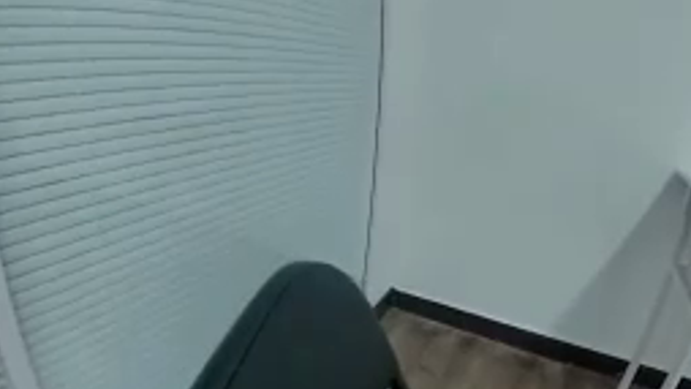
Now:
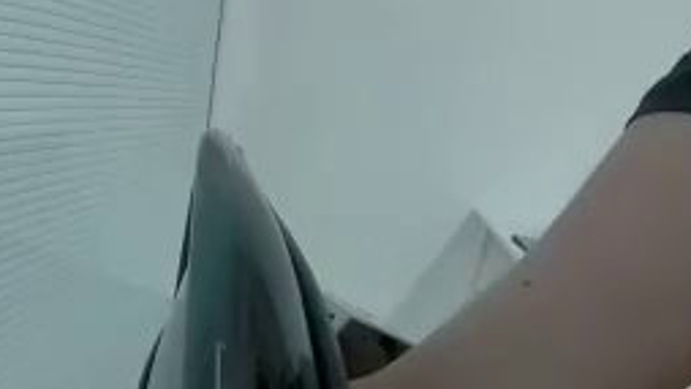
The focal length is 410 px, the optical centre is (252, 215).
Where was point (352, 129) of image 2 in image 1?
[534, 93]
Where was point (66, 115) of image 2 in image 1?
[242, 98]
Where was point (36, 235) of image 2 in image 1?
[221, 214]
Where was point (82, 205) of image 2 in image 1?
[263, 186]
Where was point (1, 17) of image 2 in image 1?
[171, 10]
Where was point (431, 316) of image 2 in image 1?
[635, 303]
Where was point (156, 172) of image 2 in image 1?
[332, 154]
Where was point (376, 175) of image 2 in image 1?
[567, 142]
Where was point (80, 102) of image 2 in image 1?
[253, 85]
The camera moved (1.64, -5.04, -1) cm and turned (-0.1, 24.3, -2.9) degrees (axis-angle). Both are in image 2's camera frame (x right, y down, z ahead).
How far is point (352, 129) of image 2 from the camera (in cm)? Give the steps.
Same point in image 1: (534, 93)
Lens distortion: too large to triangulate
Estimated depth ≈ 133.5 cm
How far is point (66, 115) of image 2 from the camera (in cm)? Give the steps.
Same point in image 1: (242, 98)
Lens distortion: too large to triangulate
Estimated depth ≈ 69.8 cm
